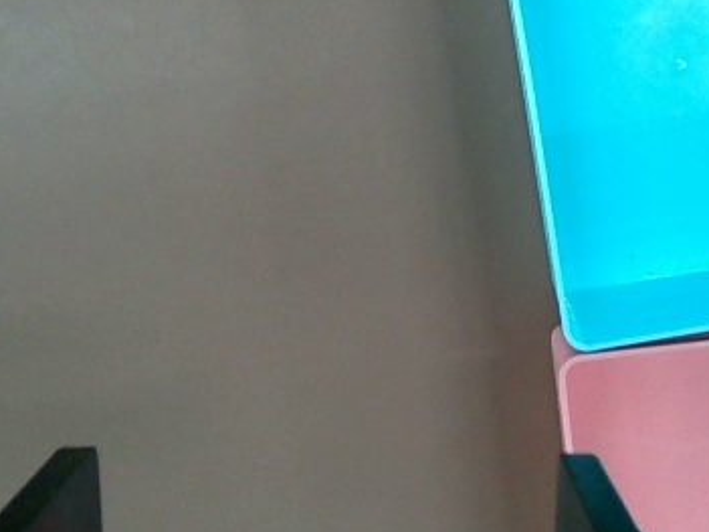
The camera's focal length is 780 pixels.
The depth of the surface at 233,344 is 0.615 meters.
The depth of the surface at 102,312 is 0.621 meters.
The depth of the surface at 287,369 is 0.615 meters.
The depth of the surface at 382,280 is 0.593 meters.
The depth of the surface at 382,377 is 0.608 meters.
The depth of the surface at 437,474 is 0.619 meters.
